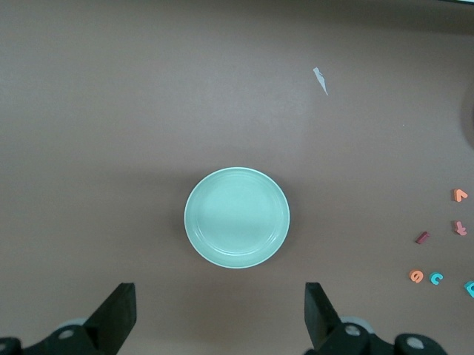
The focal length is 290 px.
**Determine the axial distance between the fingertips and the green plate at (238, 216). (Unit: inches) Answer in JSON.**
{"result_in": 15.3}

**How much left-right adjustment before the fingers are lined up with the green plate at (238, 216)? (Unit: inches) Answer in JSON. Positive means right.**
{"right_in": 0.3}

